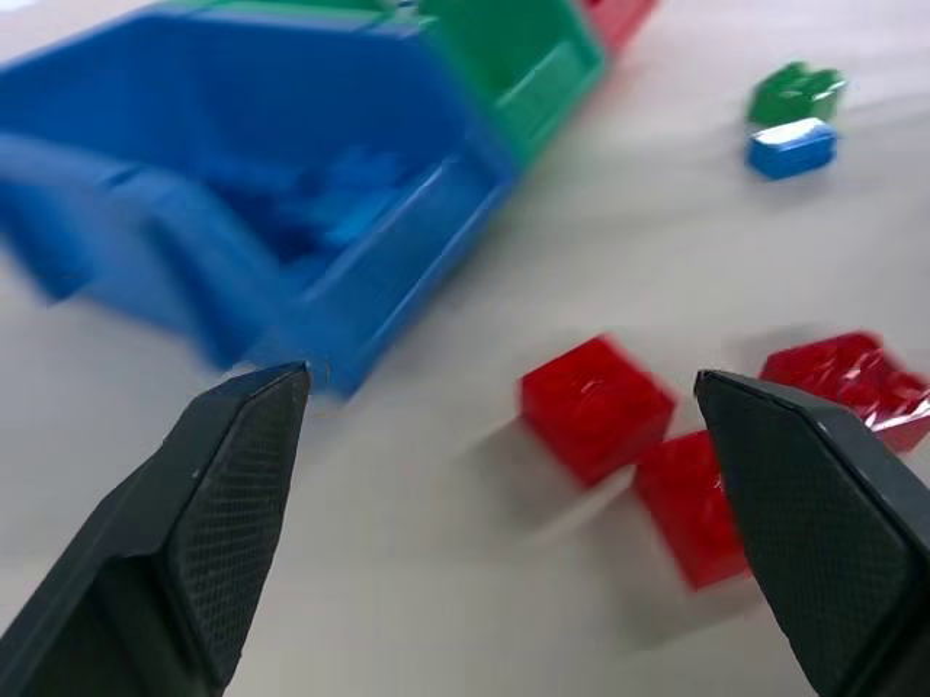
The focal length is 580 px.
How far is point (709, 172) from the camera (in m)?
0.277
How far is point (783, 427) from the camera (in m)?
0.077
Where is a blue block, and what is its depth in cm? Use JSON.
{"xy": [786, 151], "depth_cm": 25.7}
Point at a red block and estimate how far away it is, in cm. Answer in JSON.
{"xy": [596, 407], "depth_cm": 15.6}
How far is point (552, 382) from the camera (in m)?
0.163
